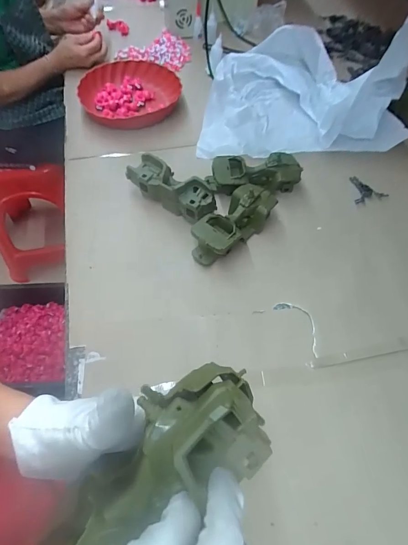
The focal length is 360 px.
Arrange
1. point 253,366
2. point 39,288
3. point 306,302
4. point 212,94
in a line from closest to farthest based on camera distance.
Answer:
1. point 253,366
2. point 306,302
3. point 212,94
4. point 39,288

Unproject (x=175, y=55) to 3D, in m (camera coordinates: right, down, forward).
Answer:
(-0.076, -0.587, 0.969)

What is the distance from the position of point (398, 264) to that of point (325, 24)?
3.086 feet

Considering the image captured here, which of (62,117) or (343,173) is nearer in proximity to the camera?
(343,173)

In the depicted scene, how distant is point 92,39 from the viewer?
93.1cm

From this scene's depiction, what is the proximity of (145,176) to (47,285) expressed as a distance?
0.750 meters

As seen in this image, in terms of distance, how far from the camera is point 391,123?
30.54 inches

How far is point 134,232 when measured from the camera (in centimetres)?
67.6

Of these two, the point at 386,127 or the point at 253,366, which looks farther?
the point at 386,127

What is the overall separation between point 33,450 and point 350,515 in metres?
0.488

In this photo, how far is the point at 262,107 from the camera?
0.852m

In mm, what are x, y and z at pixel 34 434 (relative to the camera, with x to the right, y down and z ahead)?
(-121, 116, 256)

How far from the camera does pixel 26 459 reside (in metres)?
0.257

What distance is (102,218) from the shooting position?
2.284 ft

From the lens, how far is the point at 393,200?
70.5 centimetres

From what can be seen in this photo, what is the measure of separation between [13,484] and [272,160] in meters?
0.622

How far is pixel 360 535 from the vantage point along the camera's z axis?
1.663 feet

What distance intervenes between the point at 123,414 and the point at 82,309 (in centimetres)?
40.5

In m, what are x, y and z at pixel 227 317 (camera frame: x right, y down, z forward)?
(0.039, 0.072, 0.580)

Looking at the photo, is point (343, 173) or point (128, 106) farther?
point (128, 106)

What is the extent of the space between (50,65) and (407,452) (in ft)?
3.747

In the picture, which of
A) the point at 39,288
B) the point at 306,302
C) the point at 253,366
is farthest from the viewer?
the point at 39,288

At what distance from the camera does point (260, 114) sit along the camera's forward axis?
2.682 ft
